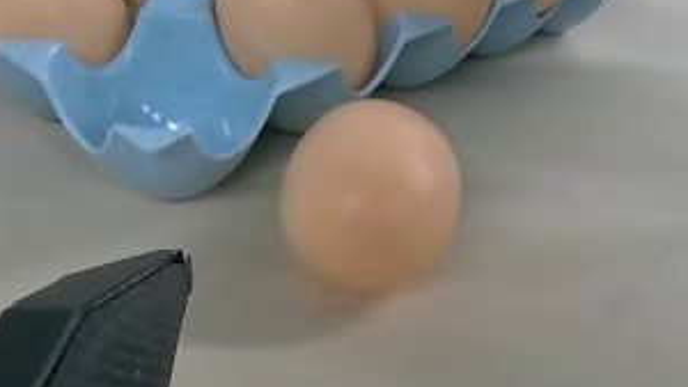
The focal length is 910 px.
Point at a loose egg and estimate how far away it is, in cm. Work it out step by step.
Position in the image: (368, 193)
Edge pixels: (371, 101), (371, 294)
Apparent span = 294 - 101 = 193 px
True span ≈ 4.3 cm
Depth = focal length * true span / apparent span = 910 * 4.3 / 193 = 20.3 cm
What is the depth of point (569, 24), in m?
0.326
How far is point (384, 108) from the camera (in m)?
0.202
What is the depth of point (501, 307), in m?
0.211
